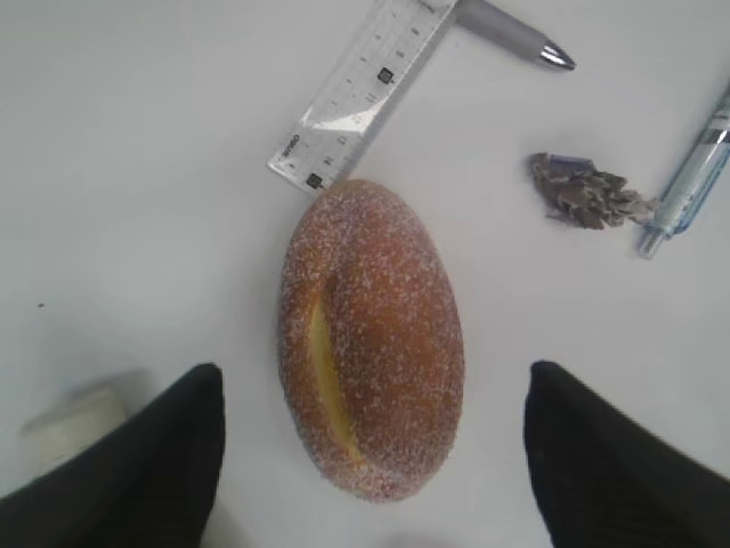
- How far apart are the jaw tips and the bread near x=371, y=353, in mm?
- About 48 mm.
